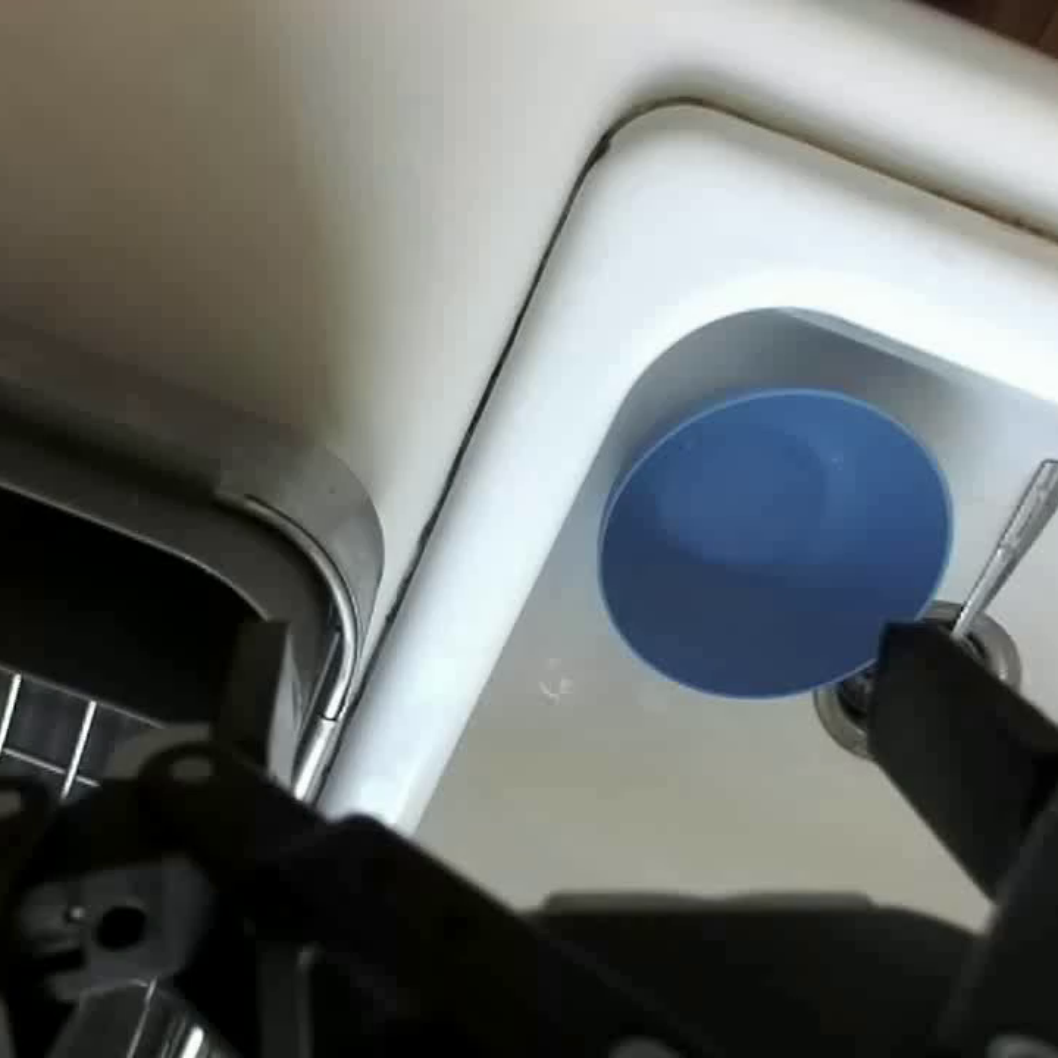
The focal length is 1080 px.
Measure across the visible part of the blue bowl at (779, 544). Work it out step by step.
Actual span ≈ 17.1 cm
Edge pixels: (650, 665), (894, 420)
Span in the image = √((894 − 650)² + (665 − 420)²) = 346 px
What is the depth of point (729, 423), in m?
0.582
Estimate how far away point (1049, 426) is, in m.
0.564
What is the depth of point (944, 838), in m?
0.141
